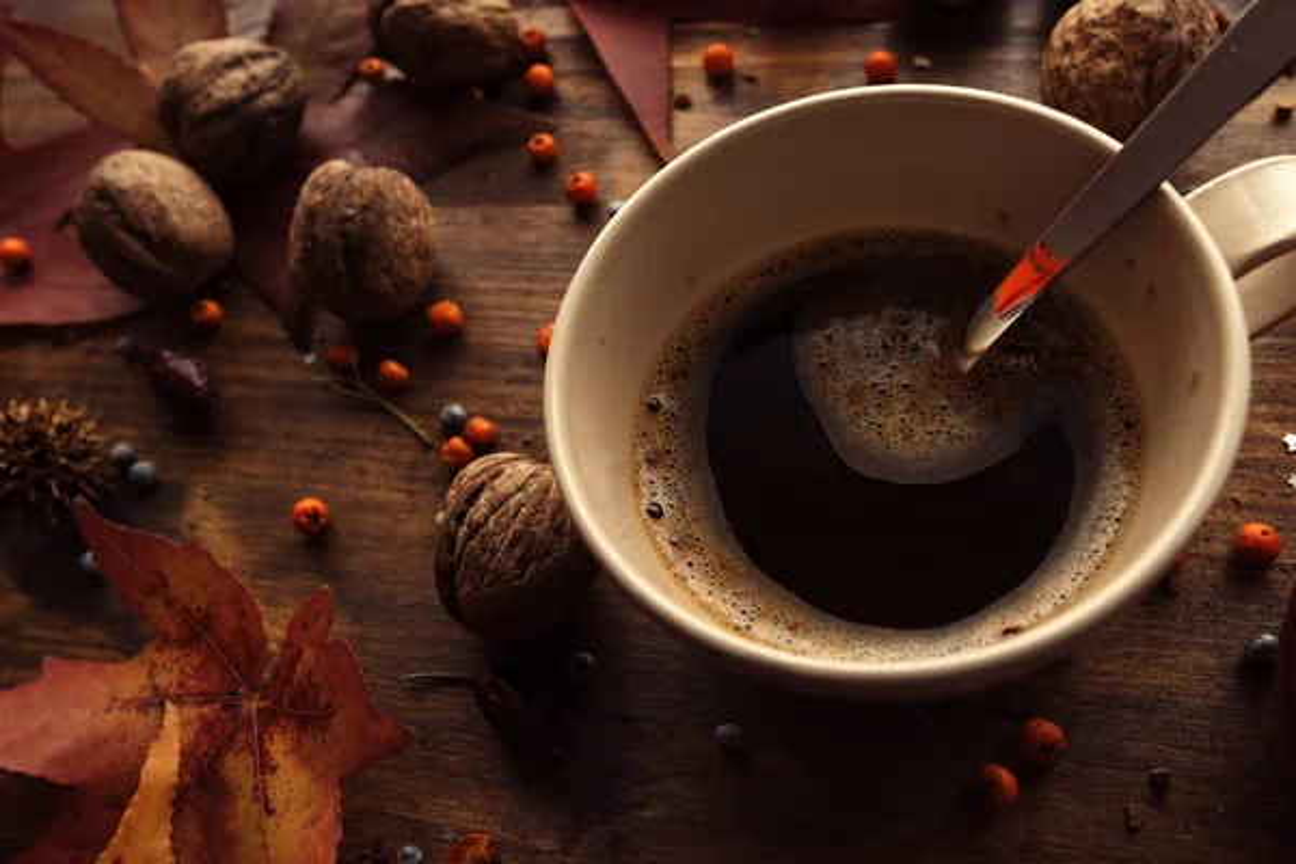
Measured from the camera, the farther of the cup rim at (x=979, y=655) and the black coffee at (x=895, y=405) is the black coffee.
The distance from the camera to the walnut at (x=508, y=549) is 0.377 m.
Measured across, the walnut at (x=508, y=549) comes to 0.034 m.
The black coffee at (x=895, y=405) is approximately 0.088 m in width.
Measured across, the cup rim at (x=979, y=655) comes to 0.102 m.
